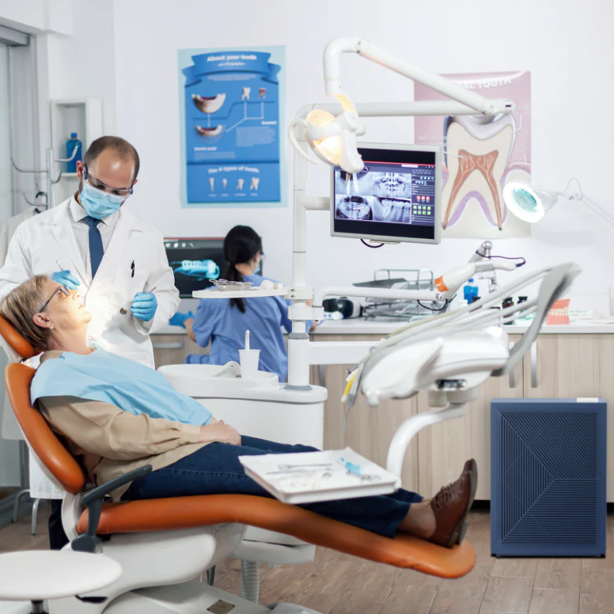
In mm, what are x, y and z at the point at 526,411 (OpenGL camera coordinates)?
(801, -382, -3213)

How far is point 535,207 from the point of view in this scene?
3.62 m

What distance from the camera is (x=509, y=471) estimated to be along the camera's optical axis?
10.3 ft

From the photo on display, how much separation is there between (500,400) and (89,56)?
2353mm

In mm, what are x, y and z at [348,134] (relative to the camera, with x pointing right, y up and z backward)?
(93, 386, -1967)

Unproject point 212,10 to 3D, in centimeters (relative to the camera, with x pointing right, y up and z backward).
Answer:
(-45, 141, -419)

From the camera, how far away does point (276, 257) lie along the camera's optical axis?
13.7ft

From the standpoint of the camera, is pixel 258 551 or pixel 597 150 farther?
pixel 597 150

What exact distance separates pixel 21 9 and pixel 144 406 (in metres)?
2.25

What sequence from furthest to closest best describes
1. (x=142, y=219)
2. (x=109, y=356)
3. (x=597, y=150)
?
(x=597, y=150) → (x=142, y=219) → (x=109, y=356)

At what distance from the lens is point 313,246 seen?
4.14m

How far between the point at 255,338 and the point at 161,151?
1339mm

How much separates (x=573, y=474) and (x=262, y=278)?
4.38 ft

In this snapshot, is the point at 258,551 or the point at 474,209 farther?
the point at 474,209

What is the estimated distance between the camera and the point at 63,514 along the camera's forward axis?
2008 millimetres

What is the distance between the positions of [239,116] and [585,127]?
157cm

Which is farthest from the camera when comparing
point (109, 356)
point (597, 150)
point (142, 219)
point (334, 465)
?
point (597, 150)

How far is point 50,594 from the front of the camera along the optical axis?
148 centimetres

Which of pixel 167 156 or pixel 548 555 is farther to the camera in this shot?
pixel 167 156

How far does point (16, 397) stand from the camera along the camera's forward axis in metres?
1.94

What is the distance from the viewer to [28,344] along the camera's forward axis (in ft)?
6.98

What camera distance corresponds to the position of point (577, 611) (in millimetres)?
2616

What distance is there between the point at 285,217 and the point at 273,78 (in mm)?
647
